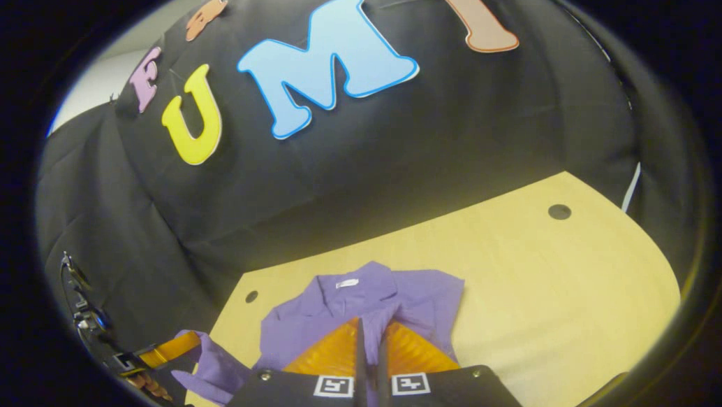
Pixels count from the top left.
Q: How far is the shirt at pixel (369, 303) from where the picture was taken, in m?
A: 0.377m
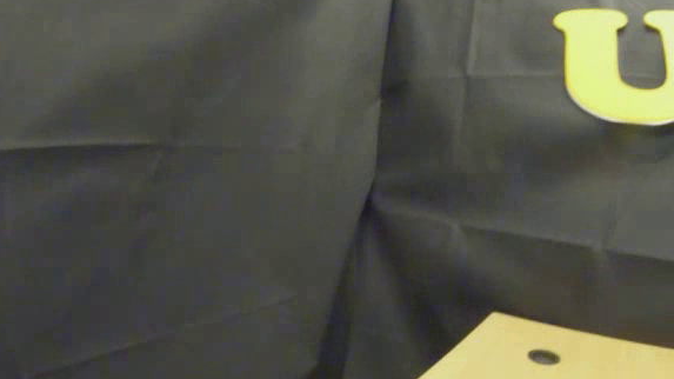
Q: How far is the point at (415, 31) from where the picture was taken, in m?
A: 1.097m
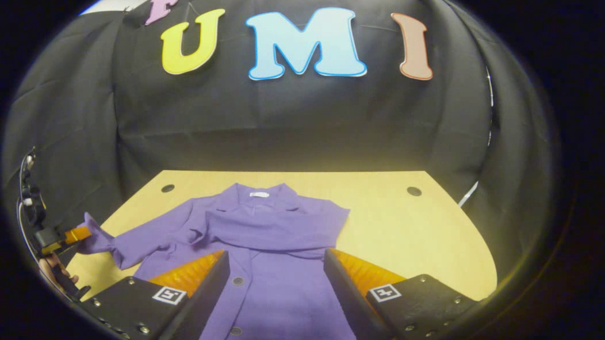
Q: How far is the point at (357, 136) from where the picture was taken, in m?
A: 0.574m
